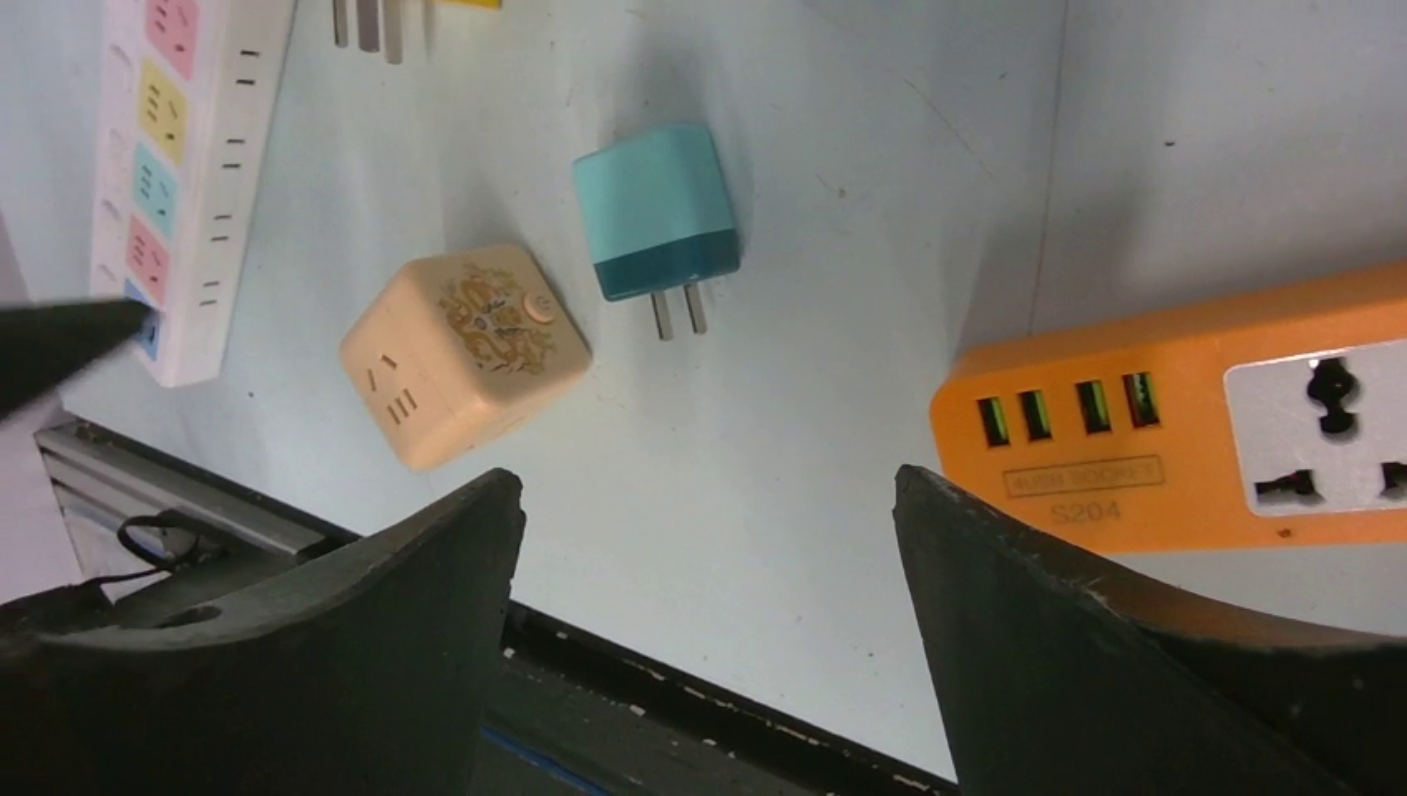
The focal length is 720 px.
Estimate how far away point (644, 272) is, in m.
0.213
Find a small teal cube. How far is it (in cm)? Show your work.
Location: (652, 191)
Edges: (637, 136), (674, 285)
Size in pixels = sqrt((674 - 637)^2 + (285 - 136)^2) = 154 px
Physical size ≈ 4.3 cm
Depth = focal length * physical size / size in pixels = 720 * 4.3 / 154 = 20.1 cm
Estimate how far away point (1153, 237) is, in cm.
16.9
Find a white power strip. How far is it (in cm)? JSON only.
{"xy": [193, 50], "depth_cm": 28.6}
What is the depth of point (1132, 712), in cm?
6.7
